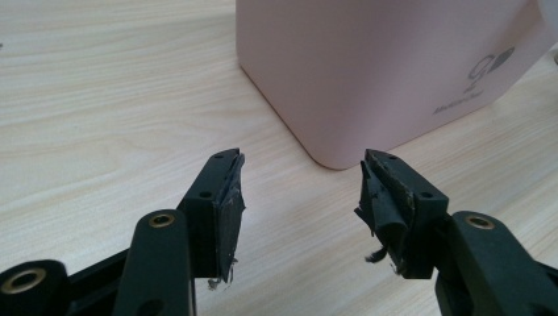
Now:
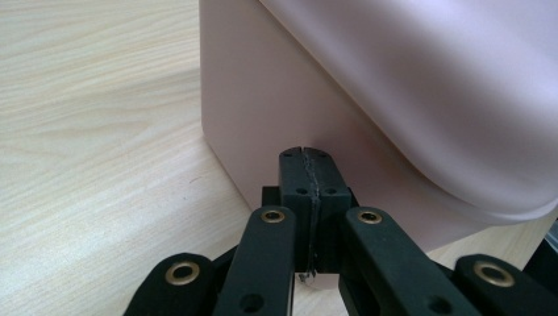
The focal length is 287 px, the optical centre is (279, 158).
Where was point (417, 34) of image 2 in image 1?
out of view
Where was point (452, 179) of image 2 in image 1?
out of view
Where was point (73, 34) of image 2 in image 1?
[215, 34]
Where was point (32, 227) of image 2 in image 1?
hidden
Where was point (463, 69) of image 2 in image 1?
out of view
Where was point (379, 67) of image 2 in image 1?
out of view
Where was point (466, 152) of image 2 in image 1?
out of view
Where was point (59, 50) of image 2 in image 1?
[207, 46]
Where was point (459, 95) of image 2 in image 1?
out of view
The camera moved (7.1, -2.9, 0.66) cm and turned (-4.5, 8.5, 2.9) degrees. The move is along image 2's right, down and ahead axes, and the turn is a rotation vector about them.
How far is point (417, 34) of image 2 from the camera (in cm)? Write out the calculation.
In image 1: out of view, so can't triangulate
Depth by eye ≈ 6.4 cm
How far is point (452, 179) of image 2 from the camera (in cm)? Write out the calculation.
In image 1: out of view, so can't triangulate
Depth by eye ≈ 6.8 cm
